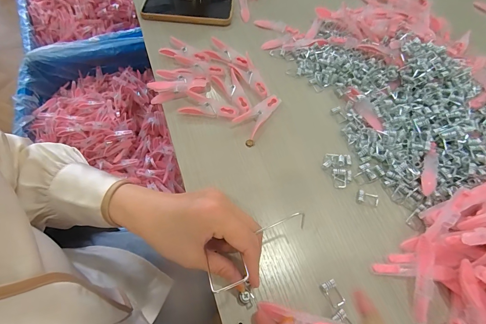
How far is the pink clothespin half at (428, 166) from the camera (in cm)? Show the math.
Edges: (432, 142), (427, 197)
Real size: about 6.4 cm
Apparent size = sqrt((432 - 427)^2 + (197 - 142)^2) = 55 px
Focal length: about 280 px
Distance = focal length * real size / apparent size = 280 * 6.4 / 55 = 32.6 cm
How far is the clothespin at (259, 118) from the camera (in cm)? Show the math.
Edges: (239, 124), (273, 95)
Real size: about 6.1 cm
Apparent size = sqrt((273 - 239)^2 + (124 - 95)^2) = 45 px
Distance = focal length * real size / apparent size = 280 * 6.1 / 45 = 38.0 cm
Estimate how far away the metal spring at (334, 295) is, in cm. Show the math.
Edges: (325, 281), (339, 308)
Real size: about 2.9 cm
Apparent size = sqrt((339 - 325)^2 + (308 - 281)^2) = 30 px
Distance = focal length * real size / apparent size = 280 * 2.9 / 30 = 27.1 cm
